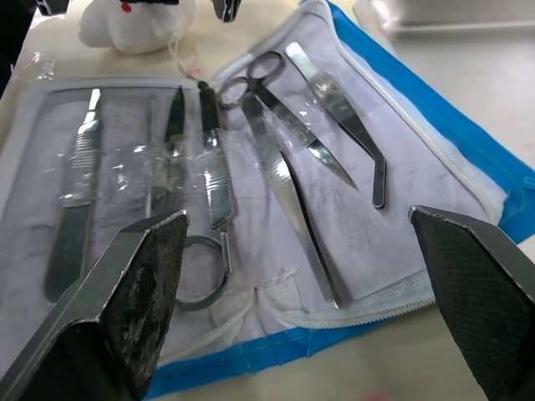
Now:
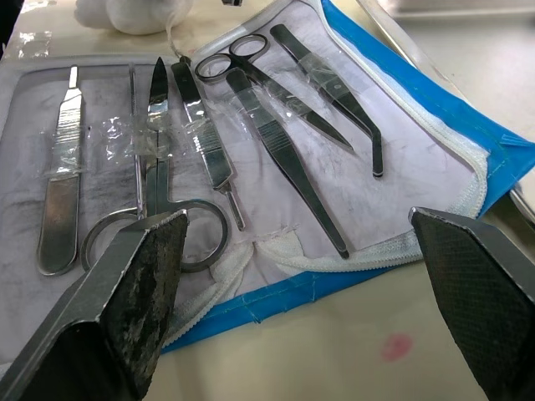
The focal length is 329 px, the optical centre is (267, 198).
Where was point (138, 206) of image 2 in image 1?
hidden
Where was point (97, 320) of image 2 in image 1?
on the gripper
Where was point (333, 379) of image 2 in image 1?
out of view
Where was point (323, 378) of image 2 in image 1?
out of view
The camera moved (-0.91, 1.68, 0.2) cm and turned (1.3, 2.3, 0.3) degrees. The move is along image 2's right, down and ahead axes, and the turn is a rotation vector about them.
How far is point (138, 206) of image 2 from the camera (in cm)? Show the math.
In image 1: hidden, so can't triangulate
Estimated depth ≈ 11.2 cm
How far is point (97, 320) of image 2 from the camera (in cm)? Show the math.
In image 1: it moves with the camera, so can't triangulate
Estimated depth ≈ 5.4 cm
